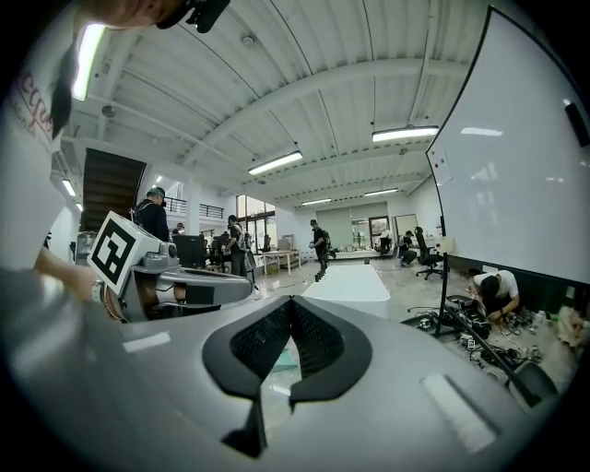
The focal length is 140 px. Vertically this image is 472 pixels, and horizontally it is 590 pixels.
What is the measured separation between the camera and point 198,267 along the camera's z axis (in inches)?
65.26

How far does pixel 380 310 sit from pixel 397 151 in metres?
2.883

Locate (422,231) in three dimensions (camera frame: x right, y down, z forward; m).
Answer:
(2.587, -0.049, 2.222)

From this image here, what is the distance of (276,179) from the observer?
3.264m

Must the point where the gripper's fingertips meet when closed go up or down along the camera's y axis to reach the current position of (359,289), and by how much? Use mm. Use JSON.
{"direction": "down", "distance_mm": 443}

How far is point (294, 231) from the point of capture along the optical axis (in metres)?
5.141

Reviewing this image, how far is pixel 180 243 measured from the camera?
1478mm

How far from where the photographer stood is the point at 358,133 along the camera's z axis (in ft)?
6.333

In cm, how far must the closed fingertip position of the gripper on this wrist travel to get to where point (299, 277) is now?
367.7

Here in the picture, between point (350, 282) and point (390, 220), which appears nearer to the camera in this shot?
point (350, 282)

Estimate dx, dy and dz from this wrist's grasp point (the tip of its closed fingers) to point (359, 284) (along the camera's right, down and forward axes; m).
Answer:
(0.655, 0.447, 1.157)

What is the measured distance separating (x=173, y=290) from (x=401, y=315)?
6.979 feet

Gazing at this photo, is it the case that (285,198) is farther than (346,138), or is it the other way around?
(285,198)

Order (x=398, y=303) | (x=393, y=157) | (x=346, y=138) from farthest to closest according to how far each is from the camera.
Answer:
1. (x=393, y=157)
2. (x=346, y=138)
3. (x=398, y=303)

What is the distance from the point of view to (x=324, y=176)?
143.63 inches

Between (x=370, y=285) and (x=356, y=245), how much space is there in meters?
4.031

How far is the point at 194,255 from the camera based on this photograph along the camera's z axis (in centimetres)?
160.8

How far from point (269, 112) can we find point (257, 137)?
0.572 metres

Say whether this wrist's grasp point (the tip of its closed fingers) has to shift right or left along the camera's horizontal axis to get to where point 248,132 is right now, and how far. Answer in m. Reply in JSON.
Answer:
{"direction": "left", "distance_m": 0.732}

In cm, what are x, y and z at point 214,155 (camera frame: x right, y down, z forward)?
(-156.3, -153.3, 225.4)

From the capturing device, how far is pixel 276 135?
1.987 meters

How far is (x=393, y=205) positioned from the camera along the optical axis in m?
4.461

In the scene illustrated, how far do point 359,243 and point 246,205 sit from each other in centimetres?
465.8

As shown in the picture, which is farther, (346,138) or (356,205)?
(356,205)

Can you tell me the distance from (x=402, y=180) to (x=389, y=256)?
293.7 cm

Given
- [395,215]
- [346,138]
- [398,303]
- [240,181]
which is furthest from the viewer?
[395,215]

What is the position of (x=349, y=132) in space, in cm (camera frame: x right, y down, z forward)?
(92.1, -171.5, 193.0)
